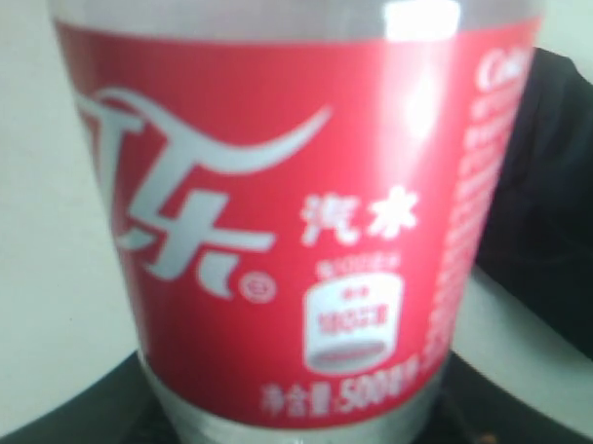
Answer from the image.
distance pixel [488, 318] and pixel [512, 211]
Use centimetres. Digits only. 10.9
I'd like the distance from the camera to pixel [488, 318]. Use centimetres. Digits only. 33.7
Compared with pixel [463, 388], is pixel [512, 211] closer to the camera? (yes/no) No.
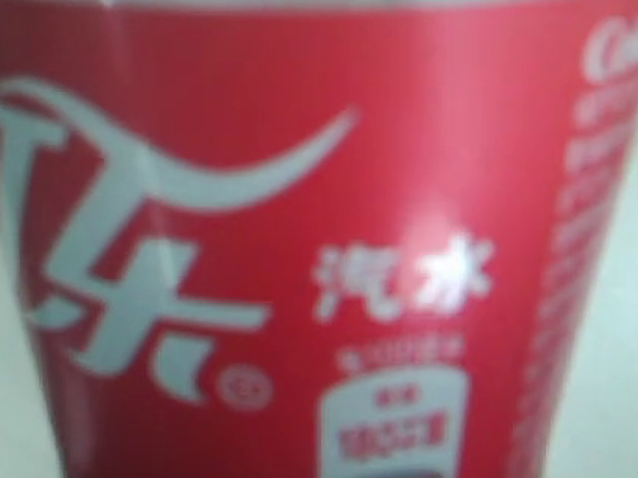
distance pixel [632, 347] and pixel [552, 442]
Use centimetres. Digits only. 3.5
I'd like the distance from the camera to pixel [634, 148]. Use centimetres. Digits only. 15.5
Compared with pixel [619, 400], is pixel [264, 424] closer to the camera? (yes/no) Yes.
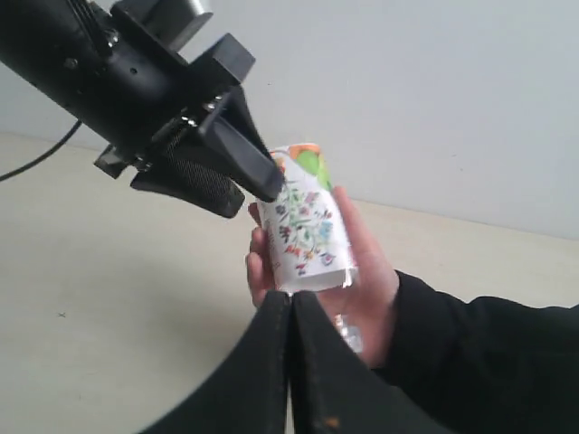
distance pixel [208, 194] and pixel [342, 33]
Use centimetres. Digits only. 40.3
I'd like the distance from the camera to pixel [208, 194]. Use centimetres. Digits only. 29.9
Compared with pixel [26, 409], is pixel [505, 290] closer to the camera? (yes/no) No.
